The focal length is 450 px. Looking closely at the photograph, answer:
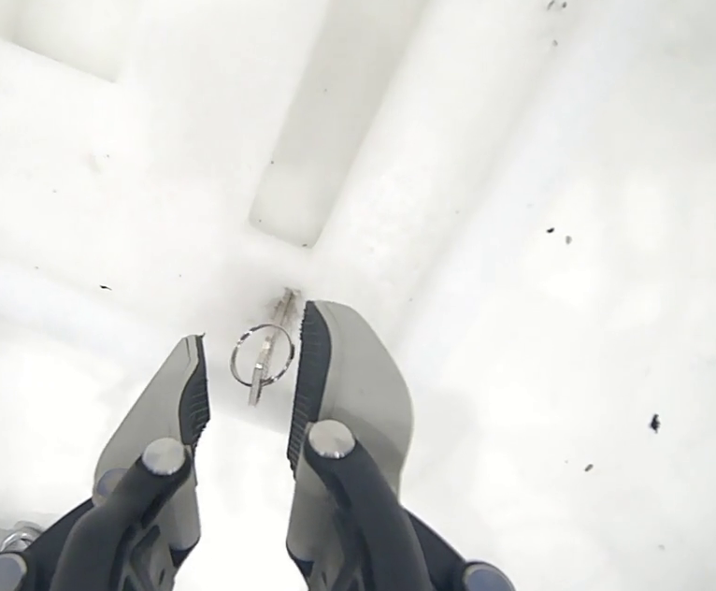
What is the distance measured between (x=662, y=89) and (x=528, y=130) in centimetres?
6.2

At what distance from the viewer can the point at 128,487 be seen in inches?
2.77

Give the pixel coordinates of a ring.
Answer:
[258, 361]

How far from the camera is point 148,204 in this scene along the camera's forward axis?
0.147 meters

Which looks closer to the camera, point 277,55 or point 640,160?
point 277,55

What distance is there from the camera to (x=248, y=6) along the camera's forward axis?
130mm

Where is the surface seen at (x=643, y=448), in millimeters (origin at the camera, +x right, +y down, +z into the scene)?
(121, 65, 208)

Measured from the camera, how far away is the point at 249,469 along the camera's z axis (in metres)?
0.198

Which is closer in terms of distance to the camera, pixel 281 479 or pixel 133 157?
pixel 133 157

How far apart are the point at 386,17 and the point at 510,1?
32 mm

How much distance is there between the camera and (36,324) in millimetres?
161

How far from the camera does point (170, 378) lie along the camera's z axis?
0.099 meters

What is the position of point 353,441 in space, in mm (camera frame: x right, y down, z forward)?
(-1, 27, 82)

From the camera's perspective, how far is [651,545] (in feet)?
0.733

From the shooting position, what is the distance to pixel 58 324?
0.160 metres

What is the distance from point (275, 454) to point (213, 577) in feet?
0.292

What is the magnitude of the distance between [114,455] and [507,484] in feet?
0.595
